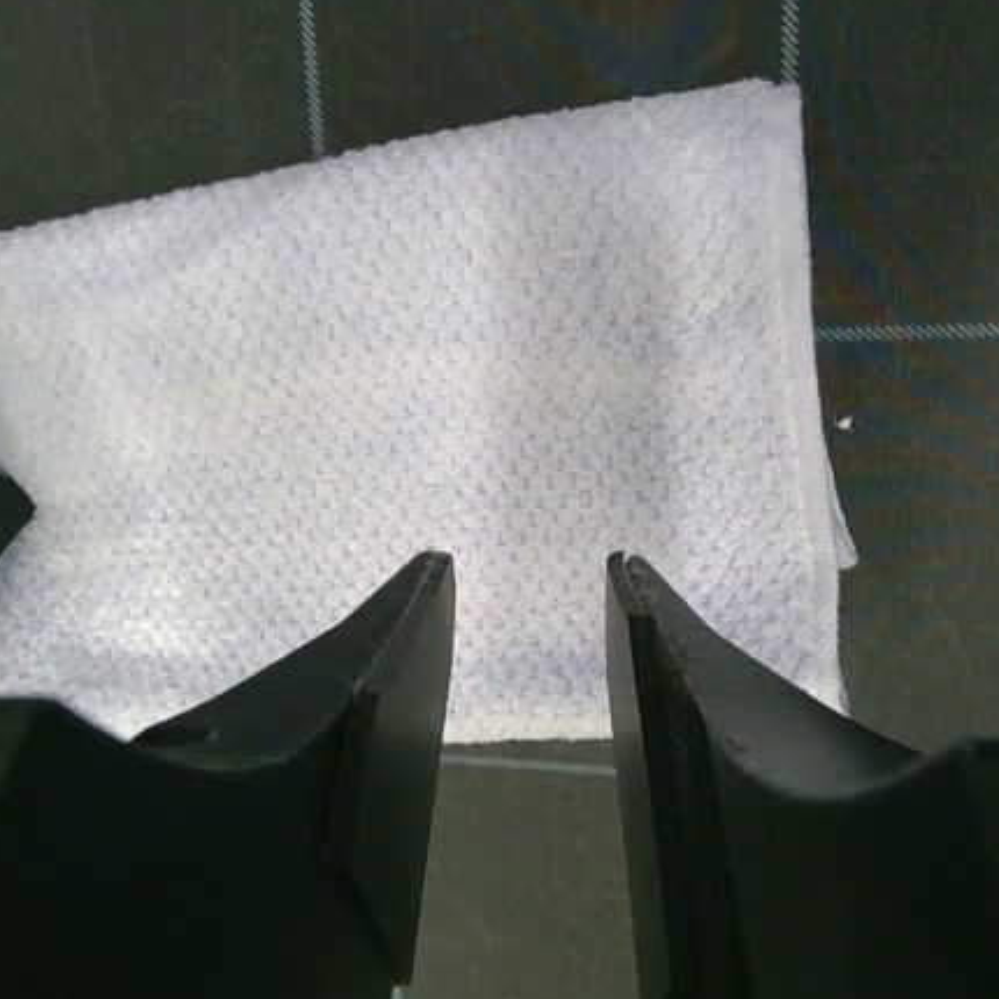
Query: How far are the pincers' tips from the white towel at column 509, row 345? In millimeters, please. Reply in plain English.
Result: It's 62 mm.
